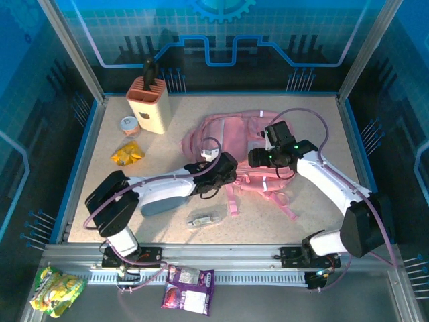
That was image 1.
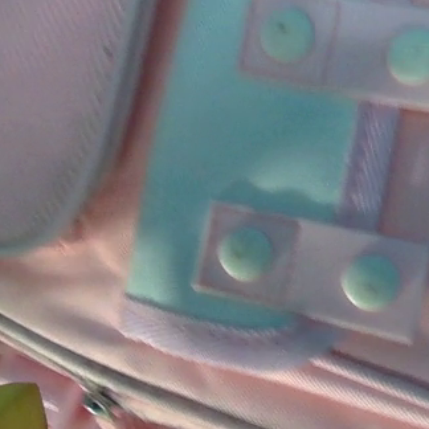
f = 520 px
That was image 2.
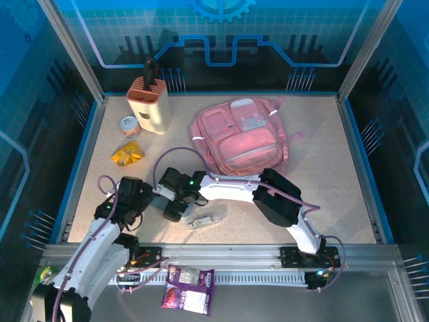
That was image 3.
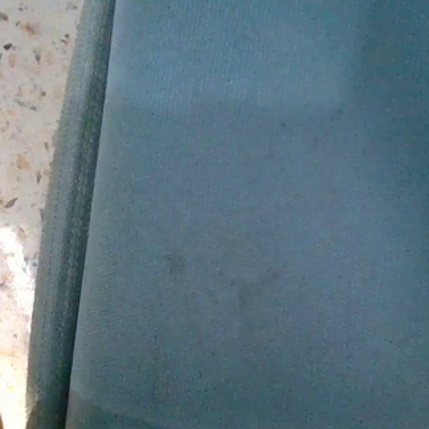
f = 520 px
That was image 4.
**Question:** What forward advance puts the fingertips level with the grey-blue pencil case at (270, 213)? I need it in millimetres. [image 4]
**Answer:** 7 millimeters

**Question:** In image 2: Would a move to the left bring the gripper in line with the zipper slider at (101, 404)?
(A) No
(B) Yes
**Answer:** B

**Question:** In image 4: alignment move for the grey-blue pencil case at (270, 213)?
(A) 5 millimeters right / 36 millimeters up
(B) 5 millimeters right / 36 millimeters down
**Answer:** A

